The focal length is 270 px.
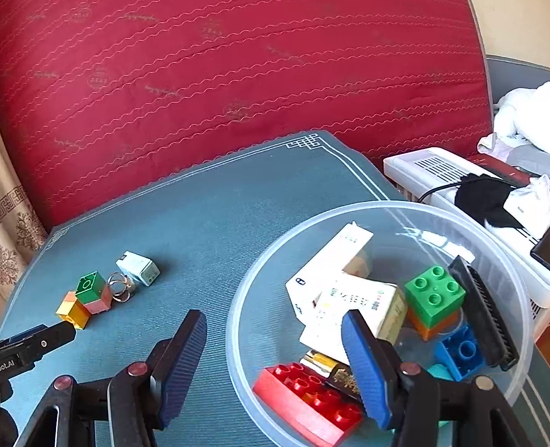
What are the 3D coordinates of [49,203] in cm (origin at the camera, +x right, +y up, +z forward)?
(-67.5, 7.7, 61.3)

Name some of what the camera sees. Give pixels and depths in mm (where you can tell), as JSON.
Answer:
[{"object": "black comb", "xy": [482, 308], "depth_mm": 131}, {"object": "green brick", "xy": [434, 291], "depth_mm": 150}, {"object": "clear bowl", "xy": [233, 340]}, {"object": "white heater", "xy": [434, 162], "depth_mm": 592}, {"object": "red mattress", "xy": [211, 52], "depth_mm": 560}, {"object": "red brick", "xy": [310, 403], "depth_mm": 124}]

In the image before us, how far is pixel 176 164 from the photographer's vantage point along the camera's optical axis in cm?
65.7

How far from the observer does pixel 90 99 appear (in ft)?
1.768

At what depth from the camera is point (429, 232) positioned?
8.66 inches

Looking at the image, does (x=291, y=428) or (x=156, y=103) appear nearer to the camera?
(x=291, y=428)

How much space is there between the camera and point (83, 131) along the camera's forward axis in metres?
0.567

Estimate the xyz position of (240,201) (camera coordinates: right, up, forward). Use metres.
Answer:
(-0.051, 0.033, 0.405)

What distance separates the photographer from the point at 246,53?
1.888 ft

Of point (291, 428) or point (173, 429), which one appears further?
point (173, 429)

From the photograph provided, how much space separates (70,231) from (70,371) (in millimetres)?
446

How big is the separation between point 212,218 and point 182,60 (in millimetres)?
448

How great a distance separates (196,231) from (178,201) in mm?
131

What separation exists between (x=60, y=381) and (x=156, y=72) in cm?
69.1

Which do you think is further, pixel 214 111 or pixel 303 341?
pixel 214 111

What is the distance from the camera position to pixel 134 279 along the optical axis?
31.3 cm

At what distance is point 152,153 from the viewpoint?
0.634 m

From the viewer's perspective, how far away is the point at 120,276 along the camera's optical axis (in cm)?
28.8
